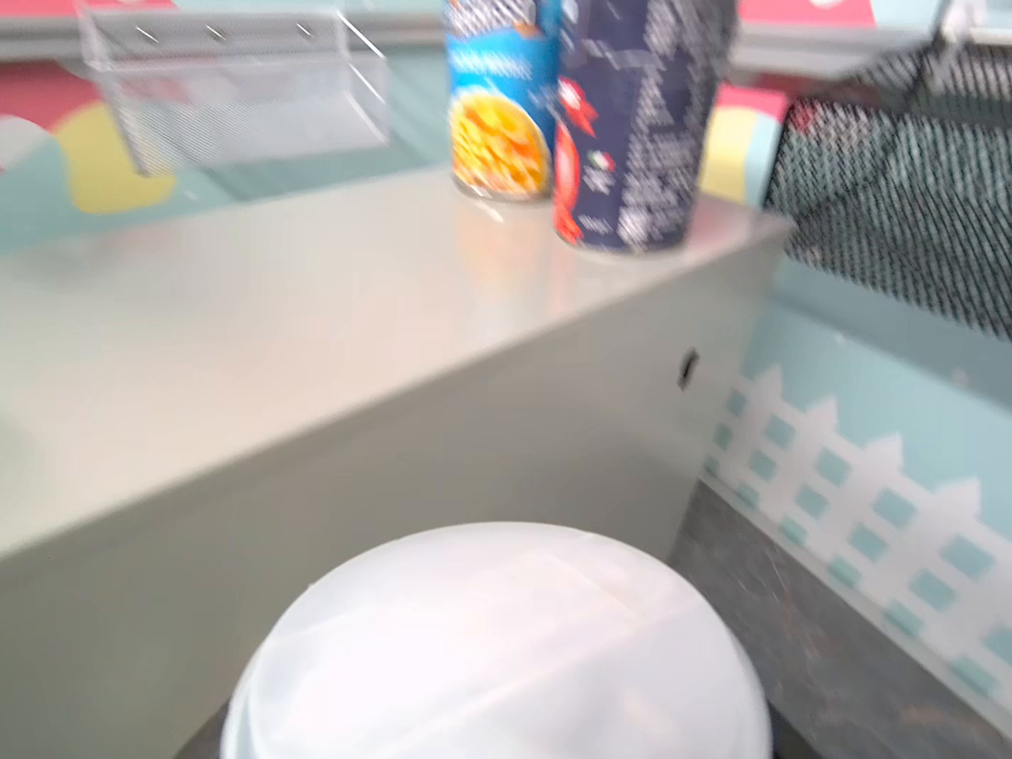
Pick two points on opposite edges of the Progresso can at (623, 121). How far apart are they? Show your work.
True span ≈ 6.4 cm
Edges: (559, 118), (705, 127)
Span in the image = √((705 - 559)² + (127 - 118)²) = 146 px
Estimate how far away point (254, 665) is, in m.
0.070
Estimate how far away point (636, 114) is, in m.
0.199
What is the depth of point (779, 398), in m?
0.525
